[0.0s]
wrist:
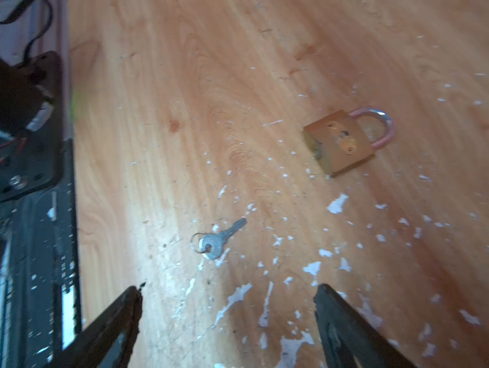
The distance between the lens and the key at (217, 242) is 17 cm.
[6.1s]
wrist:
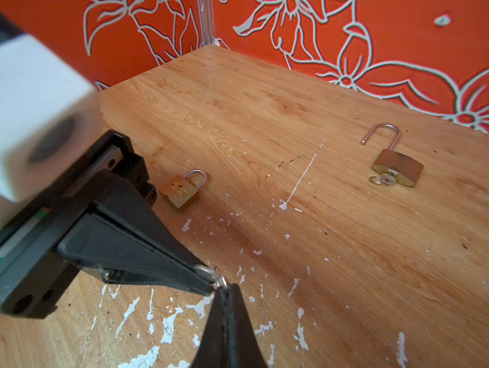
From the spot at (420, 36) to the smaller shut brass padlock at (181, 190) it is 51 cm.
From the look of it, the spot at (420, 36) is 41 cm from the camera.
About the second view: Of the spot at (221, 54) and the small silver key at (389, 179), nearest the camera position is the small silver key at (389, 179).
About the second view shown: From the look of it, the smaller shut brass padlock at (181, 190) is 30 cm from the camera.
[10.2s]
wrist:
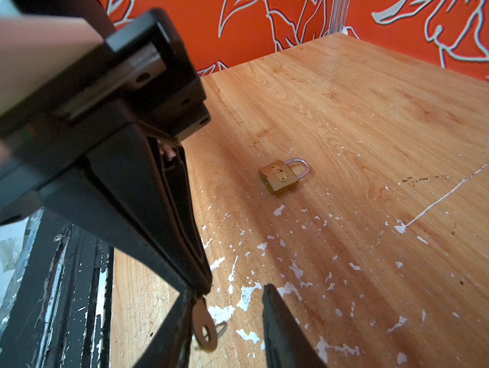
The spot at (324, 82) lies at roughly 49 cm from the camera.
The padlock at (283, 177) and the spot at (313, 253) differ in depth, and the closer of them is the spot at (313, 253).
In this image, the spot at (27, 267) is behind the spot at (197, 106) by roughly 15 cm.
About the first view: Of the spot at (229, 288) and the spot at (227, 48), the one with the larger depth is the spot at (227, 48).
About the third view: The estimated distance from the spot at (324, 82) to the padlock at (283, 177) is 31 cm.
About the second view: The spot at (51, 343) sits 20 cm from the camera.
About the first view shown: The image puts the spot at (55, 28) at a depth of 29 cm.
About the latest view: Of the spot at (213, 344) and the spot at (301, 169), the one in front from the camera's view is the spot at (213, 344).
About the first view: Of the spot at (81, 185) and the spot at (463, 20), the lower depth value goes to the spot at (81, 185).
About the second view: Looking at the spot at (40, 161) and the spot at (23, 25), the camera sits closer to the spot at (40, 161).
